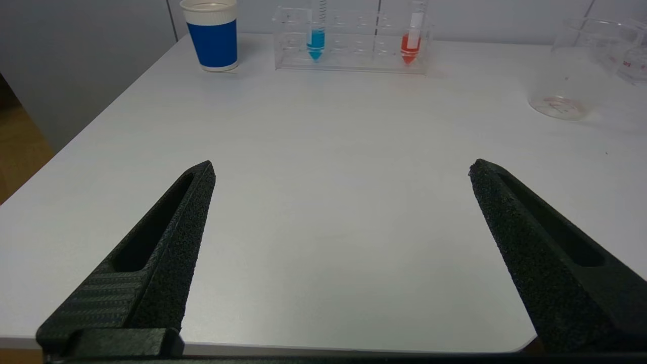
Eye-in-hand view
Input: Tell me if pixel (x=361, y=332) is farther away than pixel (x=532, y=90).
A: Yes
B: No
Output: B
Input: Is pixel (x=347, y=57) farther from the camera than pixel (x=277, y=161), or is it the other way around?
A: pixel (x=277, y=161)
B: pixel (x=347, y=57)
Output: B
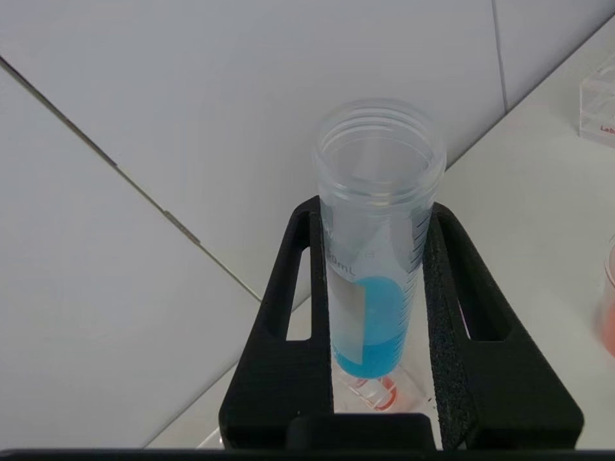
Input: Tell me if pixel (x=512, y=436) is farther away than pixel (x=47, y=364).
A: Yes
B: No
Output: B
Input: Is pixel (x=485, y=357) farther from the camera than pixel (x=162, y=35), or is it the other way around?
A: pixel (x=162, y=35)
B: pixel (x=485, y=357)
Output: A
